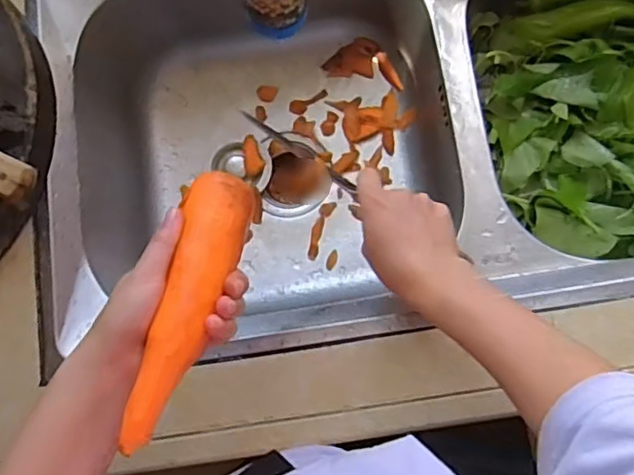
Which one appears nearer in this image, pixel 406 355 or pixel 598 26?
pixel 406 355

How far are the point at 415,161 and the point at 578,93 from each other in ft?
0.651

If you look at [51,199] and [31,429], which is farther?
[51,199]

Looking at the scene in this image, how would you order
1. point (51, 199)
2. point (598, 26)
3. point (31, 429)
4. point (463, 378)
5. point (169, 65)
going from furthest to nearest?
point (169, 65) > point (598, 26) > point (51, 199) > point (463, 378) > point (31, 429)

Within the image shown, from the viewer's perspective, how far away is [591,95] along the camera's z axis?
0.635 metres

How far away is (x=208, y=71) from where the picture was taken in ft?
2.596

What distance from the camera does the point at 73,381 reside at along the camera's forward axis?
37.8 cm

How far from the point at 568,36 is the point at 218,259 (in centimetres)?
48.9

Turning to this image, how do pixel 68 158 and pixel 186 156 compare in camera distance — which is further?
pixel 186 156

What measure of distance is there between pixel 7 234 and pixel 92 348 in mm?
232

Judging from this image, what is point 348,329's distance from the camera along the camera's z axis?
0.535m

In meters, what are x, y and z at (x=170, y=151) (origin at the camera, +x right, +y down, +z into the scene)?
(-0.185, -0.111, 0.780)

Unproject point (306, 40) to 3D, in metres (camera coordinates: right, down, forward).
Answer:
(-0.013, -0.260, 0.792)

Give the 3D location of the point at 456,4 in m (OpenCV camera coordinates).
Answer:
(0.141, -0.237, 0.602)

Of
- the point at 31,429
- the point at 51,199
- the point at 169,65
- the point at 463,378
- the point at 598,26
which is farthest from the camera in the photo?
the point at 169,65

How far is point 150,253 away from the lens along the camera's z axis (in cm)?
40.5

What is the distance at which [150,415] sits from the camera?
0.368 meters

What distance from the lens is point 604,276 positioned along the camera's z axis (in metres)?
0.524

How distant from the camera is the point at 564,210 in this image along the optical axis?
2.136 ft

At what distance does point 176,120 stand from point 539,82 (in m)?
0.446

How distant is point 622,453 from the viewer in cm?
31.0

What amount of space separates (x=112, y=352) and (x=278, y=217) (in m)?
0.403

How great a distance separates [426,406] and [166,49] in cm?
52.7
